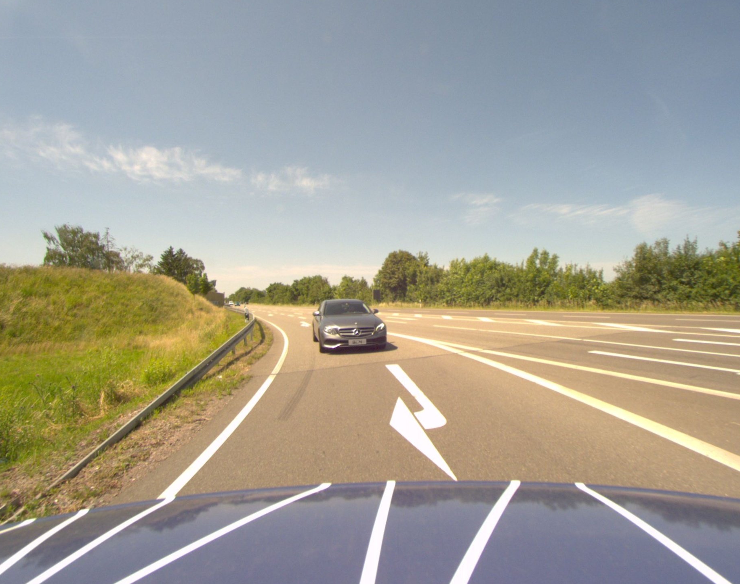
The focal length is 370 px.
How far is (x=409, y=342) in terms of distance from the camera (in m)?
12.3

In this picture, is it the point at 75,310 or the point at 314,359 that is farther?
the point at 75,310

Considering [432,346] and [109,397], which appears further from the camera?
[432,346]

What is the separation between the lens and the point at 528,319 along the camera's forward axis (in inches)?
803

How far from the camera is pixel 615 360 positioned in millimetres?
7823

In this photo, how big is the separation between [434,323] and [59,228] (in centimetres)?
8786

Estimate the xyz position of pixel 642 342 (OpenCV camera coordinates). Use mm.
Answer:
(7913, 1475, 10168)

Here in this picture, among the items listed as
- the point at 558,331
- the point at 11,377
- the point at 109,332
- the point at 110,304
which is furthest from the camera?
the point at 110,304

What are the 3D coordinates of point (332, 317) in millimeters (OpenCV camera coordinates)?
(-1201, 834, 12197)

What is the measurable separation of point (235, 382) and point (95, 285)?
39.4 m

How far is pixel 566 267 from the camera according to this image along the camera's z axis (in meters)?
31.8

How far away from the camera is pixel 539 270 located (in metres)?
34.4

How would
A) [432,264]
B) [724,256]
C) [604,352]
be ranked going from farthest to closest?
[432,264], [724,256], [604,352]

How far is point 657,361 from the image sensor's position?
295 inches

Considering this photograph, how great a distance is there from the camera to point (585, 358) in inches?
323

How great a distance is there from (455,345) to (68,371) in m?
19.9

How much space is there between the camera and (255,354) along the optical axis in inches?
460

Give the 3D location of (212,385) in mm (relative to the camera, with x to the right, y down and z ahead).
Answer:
(-3064, 1839, 7410)

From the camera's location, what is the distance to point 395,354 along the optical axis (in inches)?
398

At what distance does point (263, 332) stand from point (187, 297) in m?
38.0

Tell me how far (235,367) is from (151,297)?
1554 inches

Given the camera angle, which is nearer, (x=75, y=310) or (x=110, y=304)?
(x=75, y=310)

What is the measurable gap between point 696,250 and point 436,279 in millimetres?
29384
